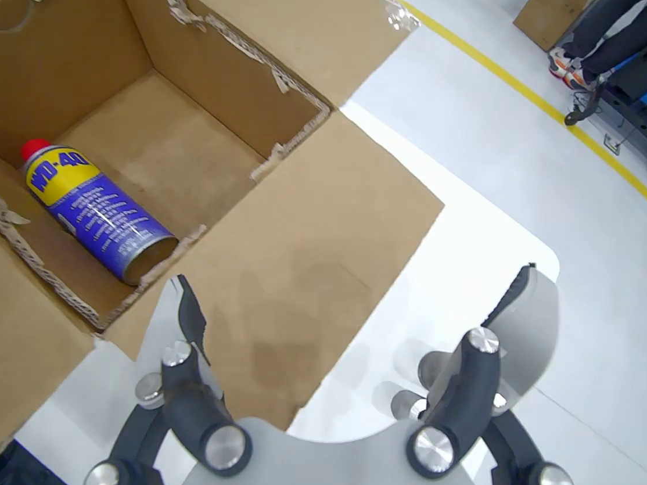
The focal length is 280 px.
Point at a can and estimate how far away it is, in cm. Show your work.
Location: (115, 229)
Opposite edges: (69, 231), (112, 182)
Apparent span = √((112 − 69)² + (231 − 182)²) = 65 px
True span ≈ 6.3 cm
Distance from the camera = focal length × true span / apparent span = 280 × 6.3 / 65 = 27.1 cm
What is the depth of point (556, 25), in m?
1.53
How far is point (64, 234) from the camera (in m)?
0.24
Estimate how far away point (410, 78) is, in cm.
135.1
